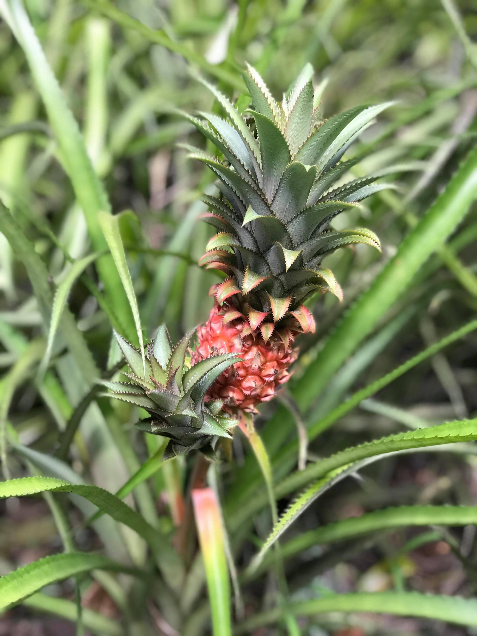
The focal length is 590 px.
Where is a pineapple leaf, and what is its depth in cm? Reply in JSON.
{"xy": [271, 152], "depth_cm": 35.3}
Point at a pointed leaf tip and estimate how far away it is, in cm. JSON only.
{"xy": [162, 346], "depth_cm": 37.5}
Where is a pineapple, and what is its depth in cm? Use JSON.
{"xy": [275, 229], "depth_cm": 36.1}
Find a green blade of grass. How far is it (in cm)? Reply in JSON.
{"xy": [123, 273], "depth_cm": 35.1}
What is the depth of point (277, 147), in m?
0.348
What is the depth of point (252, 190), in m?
0.359
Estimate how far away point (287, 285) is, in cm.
38.1
